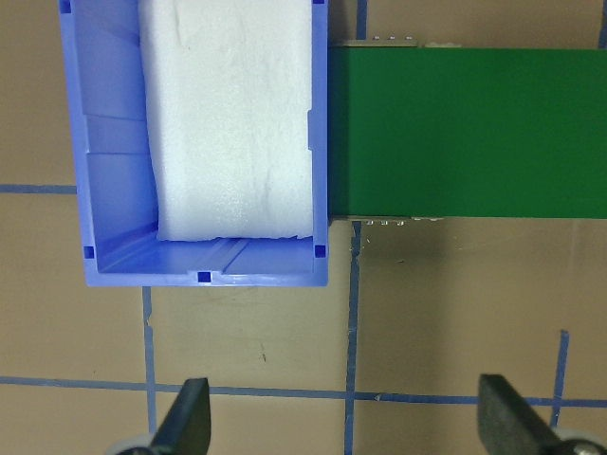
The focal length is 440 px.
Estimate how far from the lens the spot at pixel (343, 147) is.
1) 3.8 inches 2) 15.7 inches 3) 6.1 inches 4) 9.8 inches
2
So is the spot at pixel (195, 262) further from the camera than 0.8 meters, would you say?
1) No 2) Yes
1
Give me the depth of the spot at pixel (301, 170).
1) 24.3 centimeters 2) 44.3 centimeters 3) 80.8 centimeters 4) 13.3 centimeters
2
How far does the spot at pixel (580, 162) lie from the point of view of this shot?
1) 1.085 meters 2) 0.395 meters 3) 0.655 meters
2
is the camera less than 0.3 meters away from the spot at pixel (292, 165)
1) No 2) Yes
1
